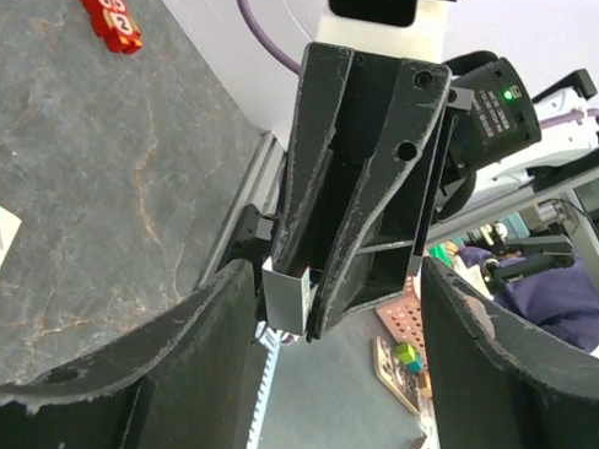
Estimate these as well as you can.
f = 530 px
what is distance of point (312, 356) to the camera
(in millimetres) Just the number.
Answer: 665
Is point (409, 417) further away from the camera than point (197, 285)? Return a boolean.
Answer: true
What distance is point (144, 16) from the camera at, in millimetres? Just the number.
Answer: 657
Using depth, how far is point (409, 417) from point (417, 180), in millimetres? Just the number.
Answer: 719
Estimate depth: point (0, 341). (in millimetres) Just the number.
Answer: 346
Estimate the camera's range to point (237, 376). (in millimetres) Just the number.
Answer: 123
Point (417, 180) is how far from the camera, in millimetres? Just the number.
Answer: 223
